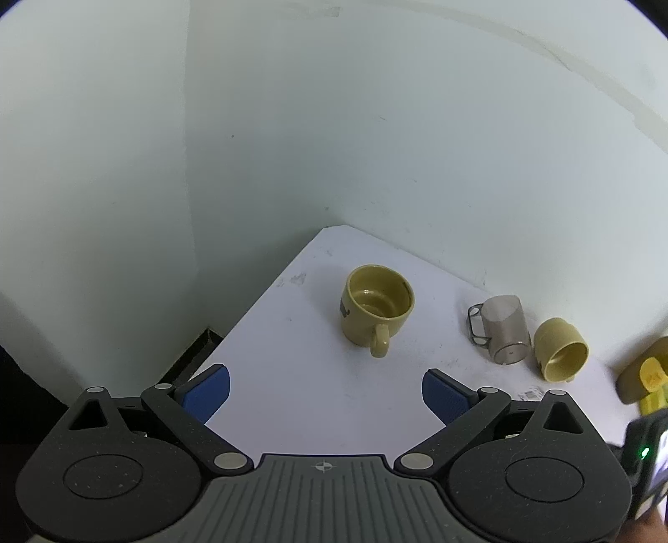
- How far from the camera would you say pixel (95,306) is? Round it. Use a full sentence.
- The camera sees pixel (95,306) at a depth of 55 cm.
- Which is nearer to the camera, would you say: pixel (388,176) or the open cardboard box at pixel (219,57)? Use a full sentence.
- I don't see the open cardboard box anywhere in the frame.
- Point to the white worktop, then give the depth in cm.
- (292,376), 34 cm
